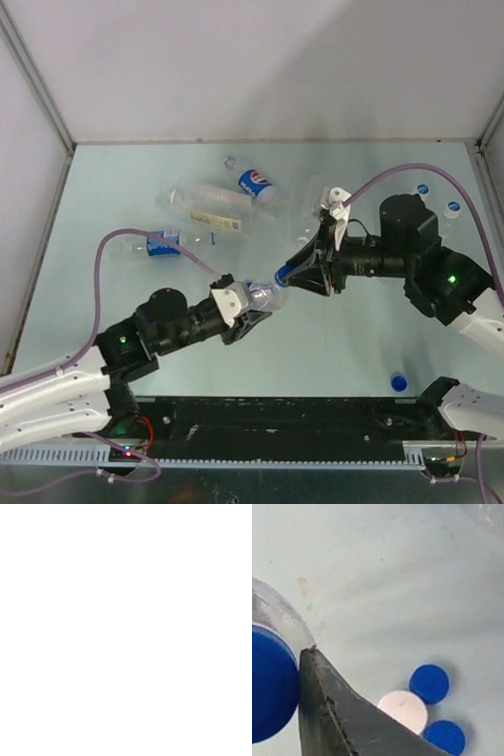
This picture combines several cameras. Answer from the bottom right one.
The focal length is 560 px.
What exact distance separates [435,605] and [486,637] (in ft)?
0.16

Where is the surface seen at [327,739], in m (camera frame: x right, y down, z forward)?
(-0.009, 0.019, 0.097)

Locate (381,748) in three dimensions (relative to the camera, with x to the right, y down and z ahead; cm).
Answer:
(0.0, 1.7, 8.3)

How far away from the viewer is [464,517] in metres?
0.54

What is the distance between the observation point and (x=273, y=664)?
0.13 metres

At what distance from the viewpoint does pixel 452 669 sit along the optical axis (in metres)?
0.48

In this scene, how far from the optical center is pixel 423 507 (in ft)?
1.78

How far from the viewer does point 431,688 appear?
464 millimetres

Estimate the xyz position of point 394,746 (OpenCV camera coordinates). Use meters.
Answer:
(0.002, 0.017, 0.086)

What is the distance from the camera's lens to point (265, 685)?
0.436 ft

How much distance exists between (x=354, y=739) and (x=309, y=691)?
0.04m

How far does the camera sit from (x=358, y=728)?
0.304 ft

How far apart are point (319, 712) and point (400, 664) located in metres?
0.37

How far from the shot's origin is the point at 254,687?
132 mm

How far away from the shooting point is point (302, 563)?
1.675 ft
